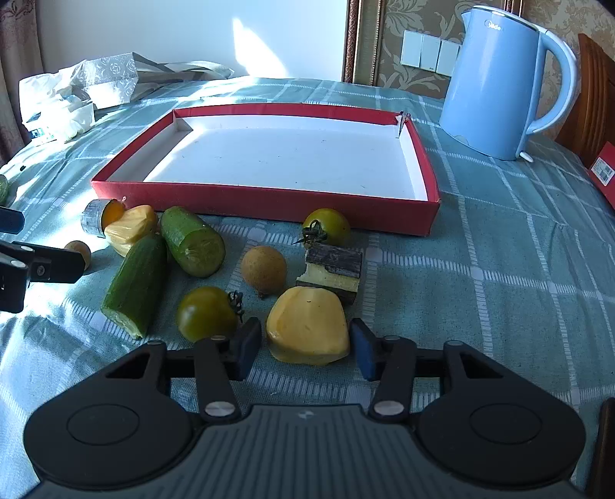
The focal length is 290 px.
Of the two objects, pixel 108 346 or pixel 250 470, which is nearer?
pixel 250 470

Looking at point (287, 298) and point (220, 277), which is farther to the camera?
point (220, 277)

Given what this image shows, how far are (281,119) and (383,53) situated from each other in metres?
0.406

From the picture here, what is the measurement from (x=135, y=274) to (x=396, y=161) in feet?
0.905

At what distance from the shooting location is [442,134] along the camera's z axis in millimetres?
382

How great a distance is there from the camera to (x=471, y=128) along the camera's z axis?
0.348 meters

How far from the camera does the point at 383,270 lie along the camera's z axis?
0.202m

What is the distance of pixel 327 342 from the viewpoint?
4.97 inches

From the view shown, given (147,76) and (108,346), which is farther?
(147,76)

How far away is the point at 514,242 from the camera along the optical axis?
22.8cm

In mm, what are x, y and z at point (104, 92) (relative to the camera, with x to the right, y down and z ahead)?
(-454, -371, 452)

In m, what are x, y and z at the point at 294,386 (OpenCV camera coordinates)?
(-0.006, 0.072, 0.147)

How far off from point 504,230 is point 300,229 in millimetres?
203

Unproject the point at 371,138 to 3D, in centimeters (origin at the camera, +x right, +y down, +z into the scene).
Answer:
(8.1, -14.5, 32.8)

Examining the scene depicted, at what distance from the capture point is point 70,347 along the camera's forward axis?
14.5 cm

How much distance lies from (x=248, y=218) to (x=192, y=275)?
0.231 ft

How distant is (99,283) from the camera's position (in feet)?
0.604

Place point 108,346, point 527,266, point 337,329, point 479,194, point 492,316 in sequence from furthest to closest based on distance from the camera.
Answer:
point 479,194 > point 527,266 > point 492,316 > point 108,346 > point 337,329

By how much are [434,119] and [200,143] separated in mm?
382

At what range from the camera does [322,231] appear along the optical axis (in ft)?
0.609

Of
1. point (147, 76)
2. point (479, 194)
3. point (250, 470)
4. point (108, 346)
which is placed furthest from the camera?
point (147, 76)

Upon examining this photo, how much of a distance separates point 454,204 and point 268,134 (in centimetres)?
22.9

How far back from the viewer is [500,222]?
0.801ft
